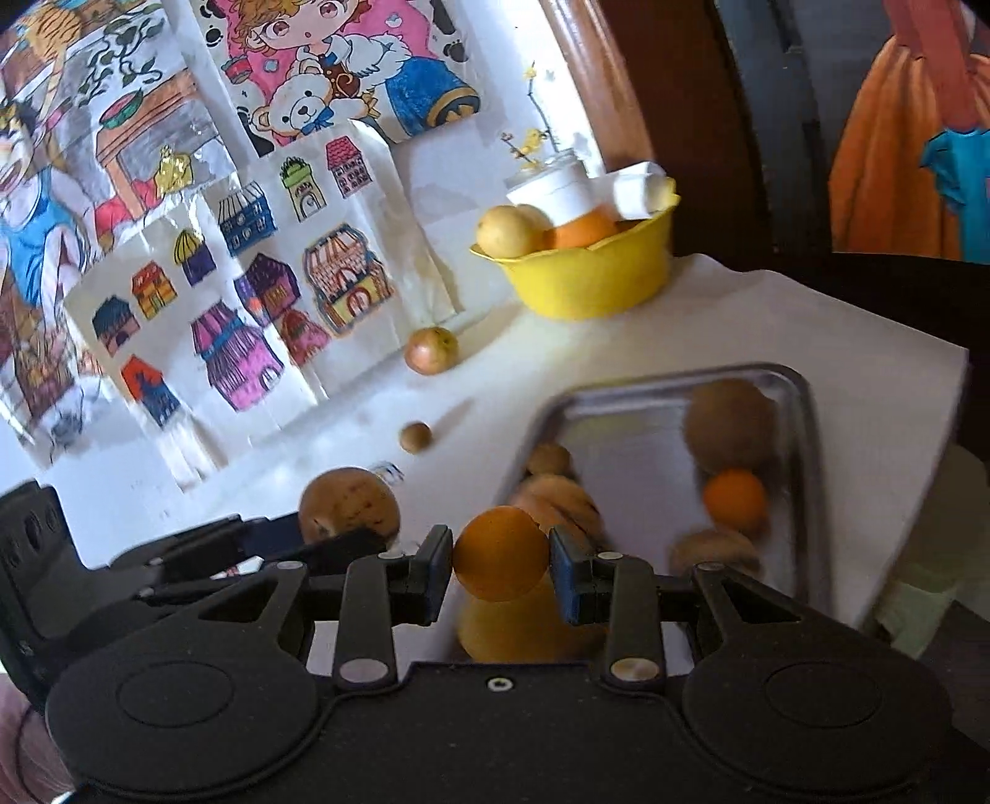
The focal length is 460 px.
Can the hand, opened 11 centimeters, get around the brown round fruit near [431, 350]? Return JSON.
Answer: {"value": true}
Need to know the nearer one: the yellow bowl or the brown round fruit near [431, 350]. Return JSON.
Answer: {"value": "yellow bowl"}
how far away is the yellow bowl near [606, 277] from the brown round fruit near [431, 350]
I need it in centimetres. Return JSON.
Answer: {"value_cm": 18.4}
